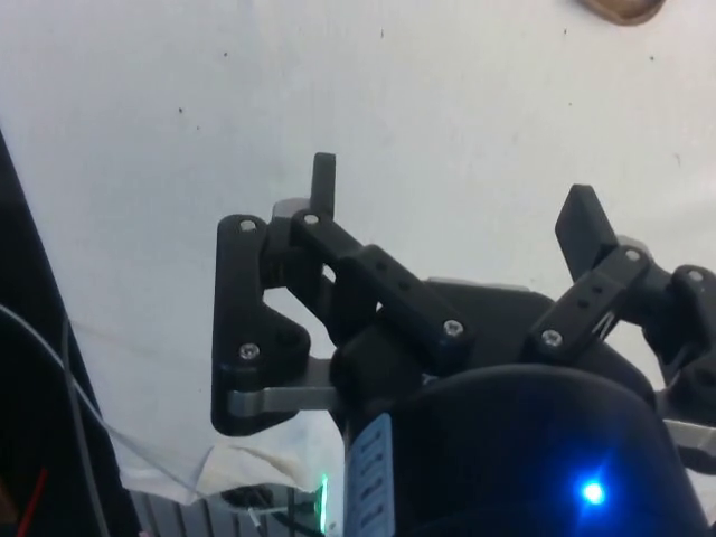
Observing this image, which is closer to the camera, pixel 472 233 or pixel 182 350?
pixel 472 233

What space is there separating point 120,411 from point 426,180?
0.47 metres

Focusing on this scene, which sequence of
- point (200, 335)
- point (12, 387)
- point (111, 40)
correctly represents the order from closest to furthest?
point (111, 40)
point (200, 335)
point (12, 387)

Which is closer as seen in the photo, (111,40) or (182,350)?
(111,40)

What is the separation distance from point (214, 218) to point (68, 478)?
2.281ft

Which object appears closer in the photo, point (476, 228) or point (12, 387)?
point (476, 228)

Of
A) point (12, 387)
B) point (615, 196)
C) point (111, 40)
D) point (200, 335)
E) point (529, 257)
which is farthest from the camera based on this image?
point (12, 387)

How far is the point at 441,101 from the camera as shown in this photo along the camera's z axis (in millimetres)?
516

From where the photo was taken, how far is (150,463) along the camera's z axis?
877 millimetres

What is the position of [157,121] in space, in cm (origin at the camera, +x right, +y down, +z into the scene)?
(-15.9, -12.5, 53.7)

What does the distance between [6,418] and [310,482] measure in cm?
49.6

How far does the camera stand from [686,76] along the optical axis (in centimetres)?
49.6

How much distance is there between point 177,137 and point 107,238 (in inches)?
5.36

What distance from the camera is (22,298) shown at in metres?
0.78

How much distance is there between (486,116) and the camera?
524 mm

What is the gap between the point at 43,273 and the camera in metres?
0.70

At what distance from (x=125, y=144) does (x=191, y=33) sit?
117 millimetres

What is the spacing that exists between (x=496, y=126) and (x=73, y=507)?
2.975 feet

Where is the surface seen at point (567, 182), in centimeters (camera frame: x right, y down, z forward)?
(17.1, -8.0, 56.1)

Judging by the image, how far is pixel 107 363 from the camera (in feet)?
2.43

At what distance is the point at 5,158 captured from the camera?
0.57 metres

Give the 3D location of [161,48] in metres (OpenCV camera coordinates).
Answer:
(-0.144, -0.168, 0.497)

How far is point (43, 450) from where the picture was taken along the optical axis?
1.07 meters
